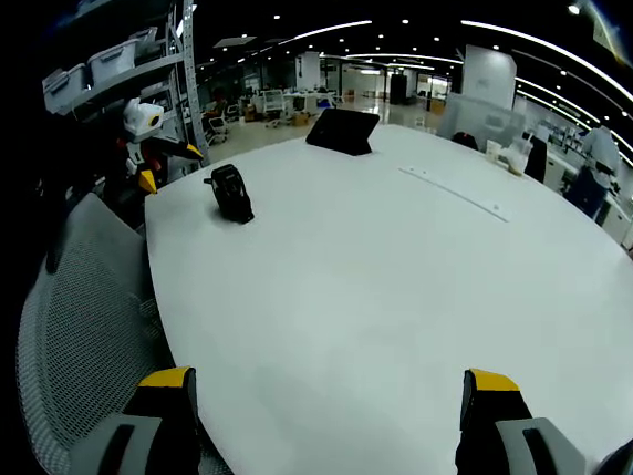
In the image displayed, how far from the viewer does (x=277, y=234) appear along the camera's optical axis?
349 millimetres

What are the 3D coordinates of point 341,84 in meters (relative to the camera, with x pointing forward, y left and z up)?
(5.020, -0.566, 3.897)

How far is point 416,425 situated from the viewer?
0.14 metres

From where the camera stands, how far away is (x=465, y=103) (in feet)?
2.93

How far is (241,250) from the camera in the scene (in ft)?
1.06

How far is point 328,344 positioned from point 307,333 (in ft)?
0.08

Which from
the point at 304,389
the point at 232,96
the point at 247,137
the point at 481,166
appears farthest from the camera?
the point at 232,96

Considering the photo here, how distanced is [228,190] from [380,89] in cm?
638.2

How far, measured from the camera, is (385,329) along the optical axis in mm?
216

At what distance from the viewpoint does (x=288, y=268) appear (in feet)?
0.96

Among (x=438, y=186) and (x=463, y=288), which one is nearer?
(x=463, y=288)

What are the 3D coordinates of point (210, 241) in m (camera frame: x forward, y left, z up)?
(0.344, 0.167, -0.005)

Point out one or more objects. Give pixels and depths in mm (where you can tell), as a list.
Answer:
- tape measure [228,190]: 367 mm
- mesh chair [79,341]

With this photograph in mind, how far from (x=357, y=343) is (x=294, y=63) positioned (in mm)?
6425

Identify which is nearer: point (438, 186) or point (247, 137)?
point (438, 186)

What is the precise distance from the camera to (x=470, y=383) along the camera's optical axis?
0.07m

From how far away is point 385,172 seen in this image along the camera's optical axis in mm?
531

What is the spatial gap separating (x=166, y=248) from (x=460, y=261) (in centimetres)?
46.2
